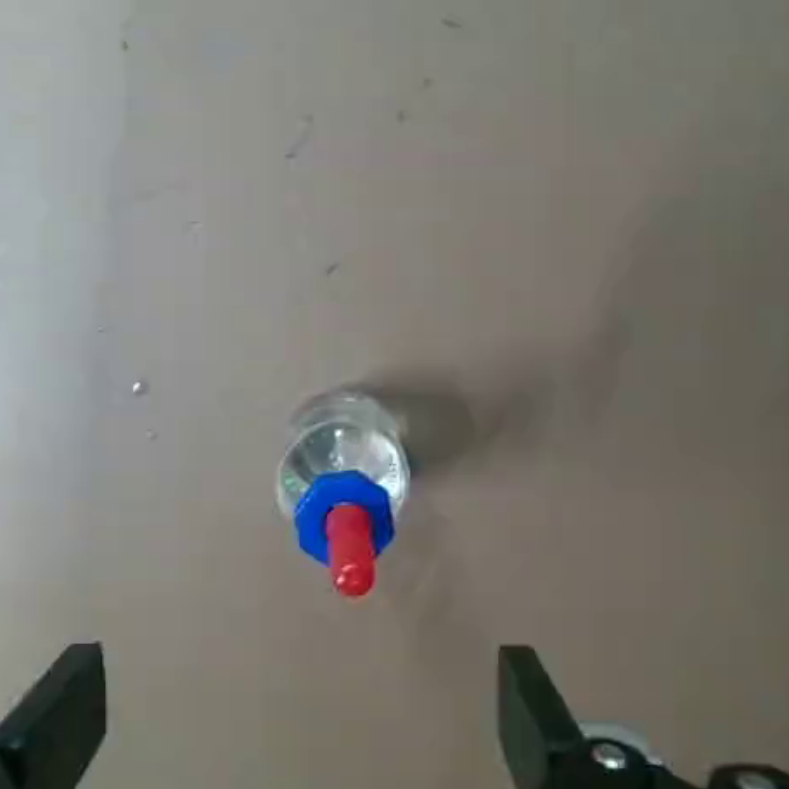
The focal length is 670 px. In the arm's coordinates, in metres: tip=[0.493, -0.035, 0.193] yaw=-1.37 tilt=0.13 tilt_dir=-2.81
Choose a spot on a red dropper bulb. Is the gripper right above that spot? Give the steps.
Red dropper bulb: pixel (350, 537)
Spot straight below the gripper: (315, 516)
Error right in the picture: about 0.011 m
Error up in the picture: about 0.001 m
Picture right, in the arm's axes = (cos(yaw), sin(yaw)) = (cos(-1.37), sin(-1.37)) = (0.199, -0.980)
Picture up, in the arm's axes = (-sin(yaw), cos(yaw)) = (0.980, 0.199)
Move = error right * picture right + error up * picture up = 0.011 * (0.199, -0.980) + 0.001 * (0.980, 0.199) = (0.003, -0.011) m
Target = tip + move = (0.493, -0.035) + (0.003, -0.011) = (0.496, -0.046) m
Distance to move = sqrt(0.003^2 + (-0.011)^2) = 0.011 m
Lined up (within 0.02 m)? 0.011 < 0.02, so yes
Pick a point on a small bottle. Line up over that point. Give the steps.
Small bottle: pixel (343, 480)
Spot straight below the gripper: (315, 516)
Error right in the picture: about 0.010 m
Error up in the picture: about 0.012 m
Picture right, in the arm's axes = (cos(yaw), sin(yaw)) = (cos(-1.37), sin(-1.37)) = (0.199, -0.980)
Picture up, in the arm's axes = (-sin(yaw), cos(yaw)) = (0.980, 0.199)
Move = error right * picture right + error up * picture up = 0.010 * (0.199, -0.980) + 0.012 * (0.980, 0.199) = (0.014, -0.007) m
Target = tip + move = (0.493, -0.035) + (0.014, -0.007) = (0.507, -0.042) m
Distance to move = sqrt(0.014^2 + (-0.007)^2) = 0.016 m
Already lined up (within 0.02 m)? 0.016 < 0.02, so yes
